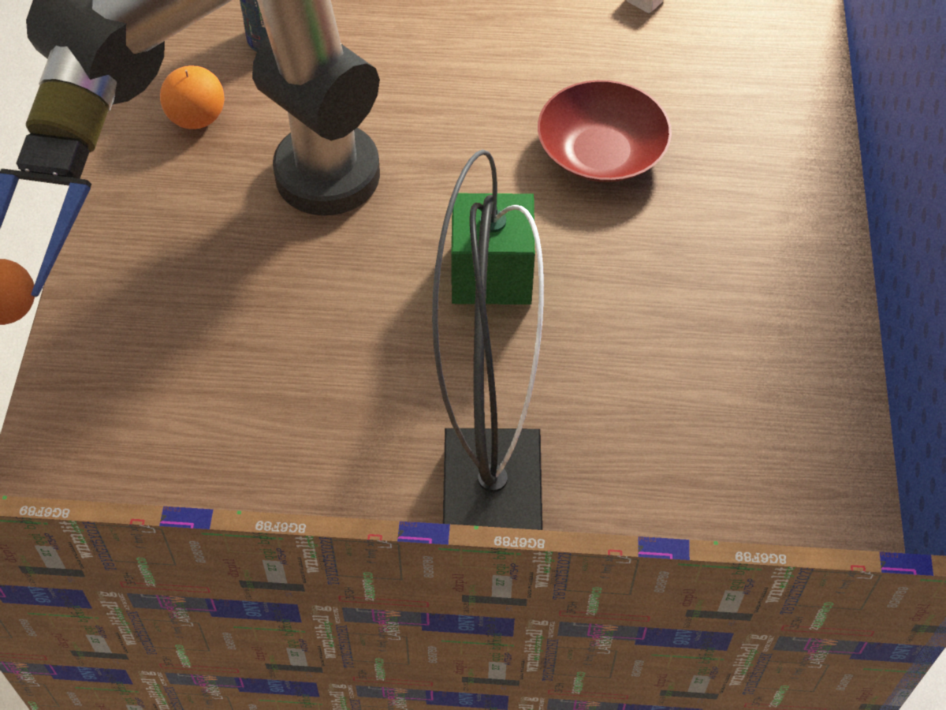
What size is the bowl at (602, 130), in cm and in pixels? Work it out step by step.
Physical size ≈ 16.3 cm
Opposite edges: (538, 130), (671, 130)
Size in pixels = 671 − 538 = 133 px
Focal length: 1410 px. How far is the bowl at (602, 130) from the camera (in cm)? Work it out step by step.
Distance from the camera = focal length × physical size ÷ size in pixels = 1410 × 16.3 ÷ 133 = 172.8 cm
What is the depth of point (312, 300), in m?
1.623
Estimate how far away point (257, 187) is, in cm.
171.6
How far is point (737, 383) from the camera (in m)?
1.563
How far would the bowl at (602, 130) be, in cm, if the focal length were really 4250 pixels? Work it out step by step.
Distance from the camera = focal length × physical size ÷ size in pixels = 4250 × 16.3 ÷ 133 = 520.9 cm
